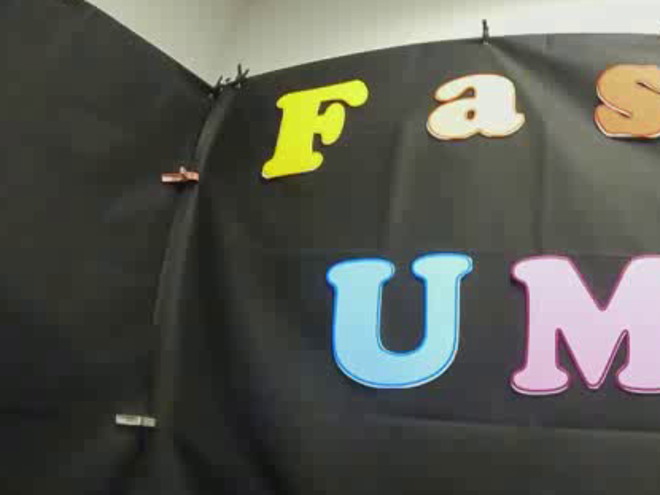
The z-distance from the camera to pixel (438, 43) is 5.2 ft.
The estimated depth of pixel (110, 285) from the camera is 4.1 ft.
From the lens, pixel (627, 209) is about 3.2 ft away.
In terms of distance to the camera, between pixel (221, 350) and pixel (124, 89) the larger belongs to pixel (124, 89).
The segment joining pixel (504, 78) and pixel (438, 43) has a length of 1.1 ft.
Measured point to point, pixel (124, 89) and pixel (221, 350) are 3.4 ft apart.
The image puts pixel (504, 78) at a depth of 4.5 ft.
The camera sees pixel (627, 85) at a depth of 3.9 ft.
